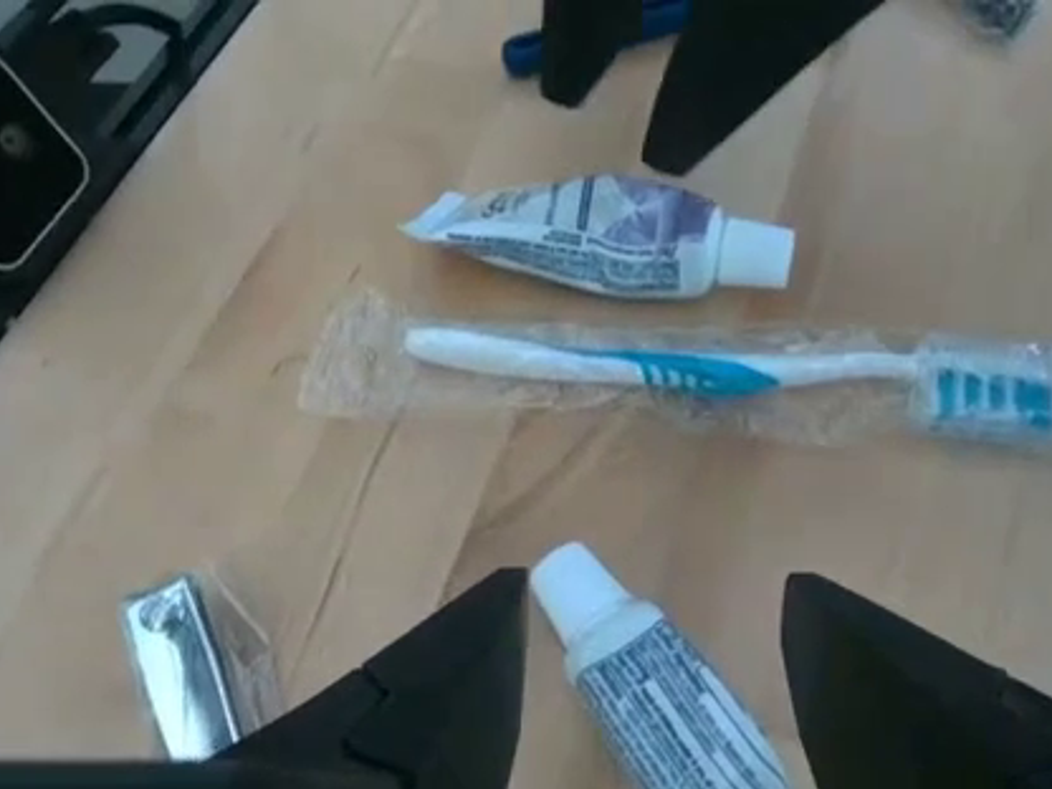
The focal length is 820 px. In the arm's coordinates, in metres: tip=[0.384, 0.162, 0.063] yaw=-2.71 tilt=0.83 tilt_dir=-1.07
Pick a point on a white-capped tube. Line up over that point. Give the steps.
White-capped tube: at (653, 696)
Spot straight below the gripper: (668, 685)
Error right in the image ≈ -0.003 m
Error up in the image ≈ -0.003 m
Image right, in the arm's axes = (cos(yaw), sin(yaw)) = (cos(-2.71), sin(-2.71)) = (-0.908, -0.418)
Image up, in the arm's axes = (-sin(yaw), cos(yaw)) = (0.418, -0.908)
Move = error right × image right + error up × image up = -0.003 × (-0.908, -0.418) + (-0.003) × (0.418, -0.908) = (0.001, 0.004) m
New position = tip + move = (0.384, 0.162) + (0.001, 0.004) = (0.385, 0.166) m
Distance to move = √(0.001² + 0.004²) = 0.004 m
Lined up already (within 0.02 m)? 0.004 < 0.02, so yes
